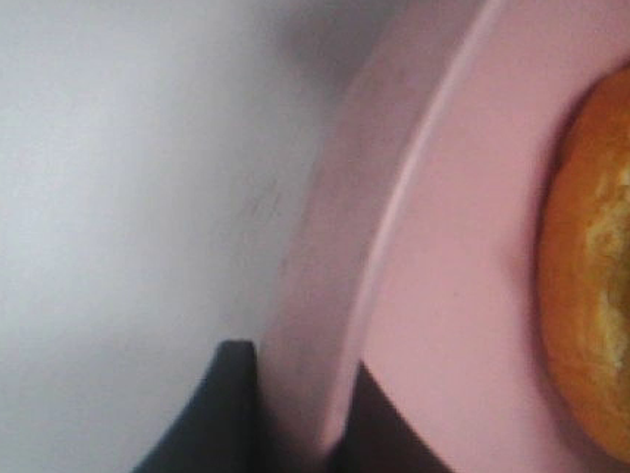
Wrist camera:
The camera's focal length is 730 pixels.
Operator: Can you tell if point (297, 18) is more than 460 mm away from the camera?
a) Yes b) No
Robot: b
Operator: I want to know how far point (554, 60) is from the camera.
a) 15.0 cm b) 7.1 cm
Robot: a
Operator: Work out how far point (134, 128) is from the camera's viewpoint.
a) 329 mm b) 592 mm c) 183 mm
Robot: c
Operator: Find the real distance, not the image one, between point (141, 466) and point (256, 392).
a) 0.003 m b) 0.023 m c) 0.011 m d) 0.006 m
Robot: b
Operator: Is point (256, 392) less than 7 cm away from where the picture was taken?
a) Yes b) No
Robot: b
